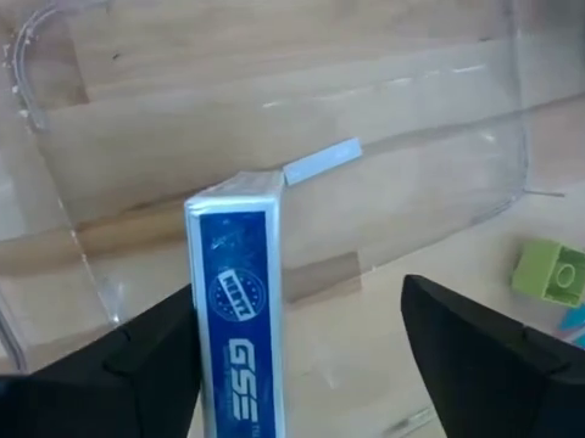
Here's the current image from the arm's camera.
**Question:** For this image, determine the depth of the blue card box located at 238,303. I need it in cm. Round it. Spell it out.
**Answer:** eight centimetres

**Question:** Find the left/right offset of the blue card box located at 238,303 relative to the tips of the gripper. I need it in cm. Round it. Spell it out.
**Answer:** two centimetres to the left

